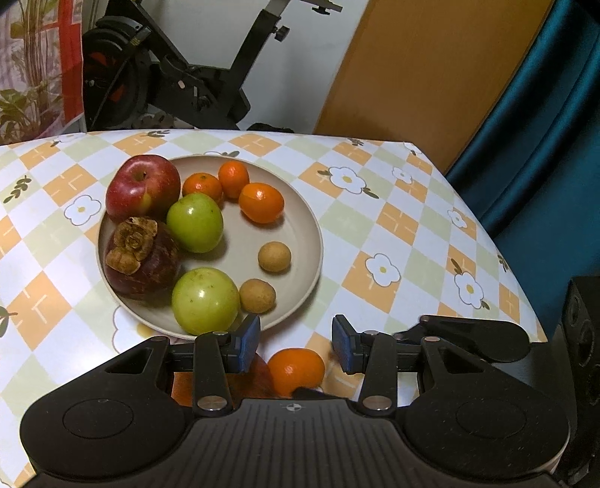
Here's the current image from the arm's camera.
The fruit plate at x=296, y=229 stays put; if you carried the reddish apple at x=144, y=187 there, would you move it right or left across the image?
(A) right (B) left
A
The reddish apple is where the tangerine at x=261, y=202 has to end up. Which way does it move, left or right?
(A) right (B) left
B
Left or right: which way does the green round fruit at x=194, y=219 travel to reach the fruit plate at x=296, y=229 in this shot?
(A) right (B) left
A
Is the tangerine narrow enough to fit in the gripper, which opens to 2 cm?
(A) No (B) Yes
A
